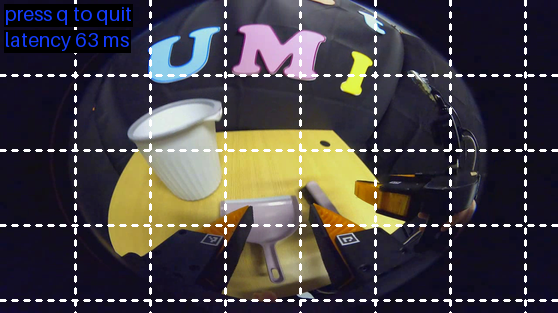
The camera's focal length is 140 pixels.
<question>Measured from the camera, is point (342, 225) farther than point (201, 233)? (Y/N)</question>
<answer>Y</answer>
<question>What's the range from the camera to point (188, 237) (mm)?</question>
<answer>60</answer>
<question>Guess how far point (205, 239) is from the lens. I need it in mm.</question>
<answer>62</answer>
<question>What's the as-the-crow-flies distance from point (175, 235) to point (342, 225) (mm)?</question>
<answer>120</answer>
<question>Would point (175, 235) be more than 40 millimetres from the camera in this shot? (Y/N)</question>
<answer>Y</answer>
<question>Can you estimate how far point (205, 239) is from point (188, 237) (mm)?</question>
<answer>12</answer>
